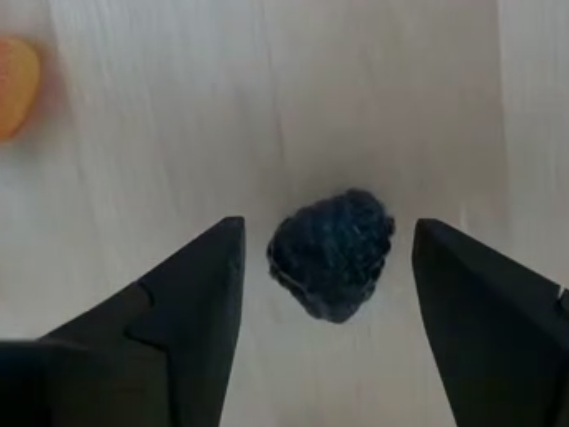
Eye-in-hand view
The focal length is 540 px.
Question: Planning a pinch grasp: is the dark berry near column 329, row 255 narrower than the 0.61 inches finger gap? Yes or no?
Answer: no

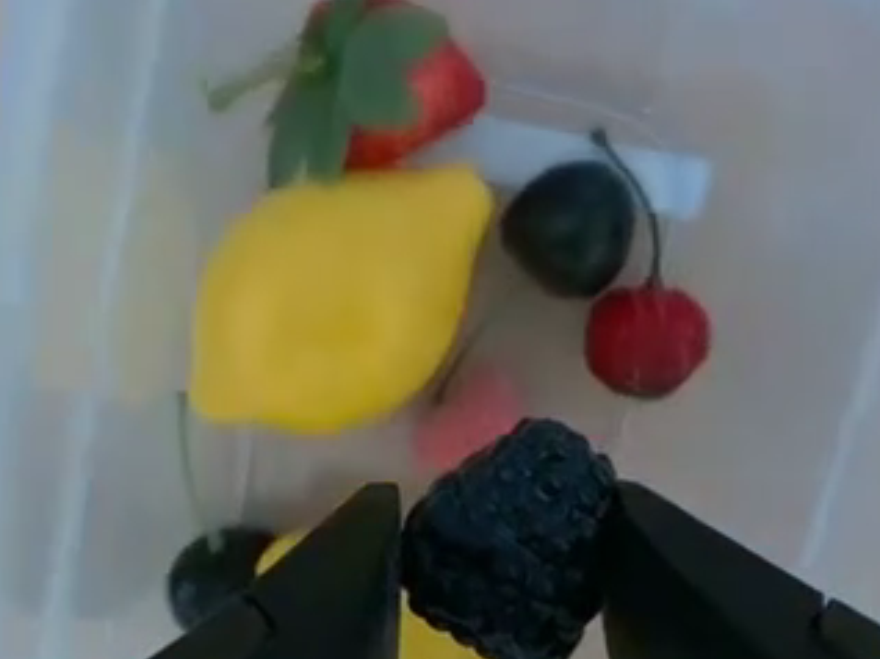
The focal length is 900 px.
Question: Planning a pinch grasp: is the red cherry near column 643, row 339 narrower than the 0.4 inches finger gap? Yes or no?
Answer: no

